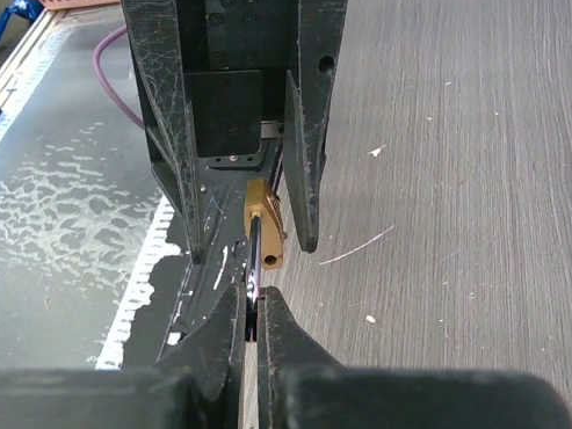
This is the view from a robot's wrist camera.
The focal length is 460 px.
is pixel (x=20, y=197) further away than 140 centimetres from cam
no

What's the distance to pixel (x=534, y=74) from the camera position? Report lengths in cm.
50.6 centimetres

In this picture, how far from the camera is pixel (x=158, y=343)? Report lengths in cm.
42.3 centimetres

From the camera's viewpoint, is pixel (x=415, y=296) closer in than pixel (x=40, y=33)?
yes

